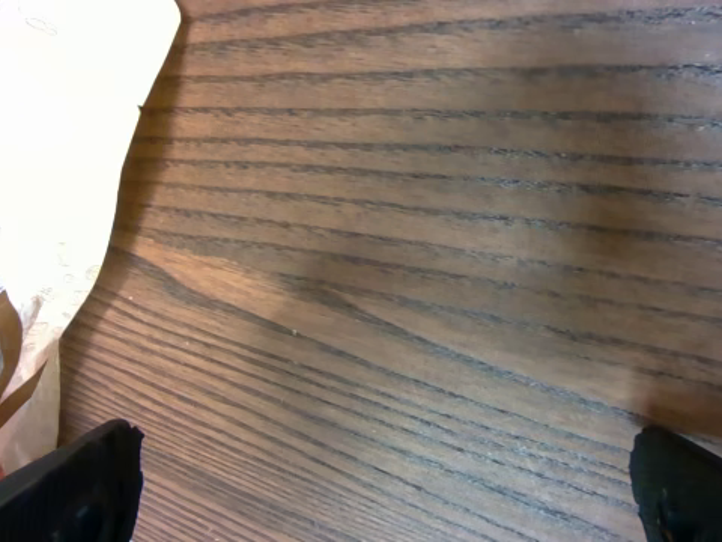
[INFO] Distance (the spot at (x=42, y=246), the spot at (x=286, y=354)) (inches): 2.7
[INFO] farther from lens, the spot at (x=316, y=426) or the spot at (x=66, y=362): spot at (x=66, y=362)
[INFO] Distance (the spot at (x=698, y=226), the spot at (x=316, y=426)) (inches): 4.1
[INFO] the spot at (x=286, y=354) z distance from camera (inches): 5.4
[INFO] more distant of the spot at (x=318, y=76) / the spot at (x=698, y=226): spot at (x=318, y=76)
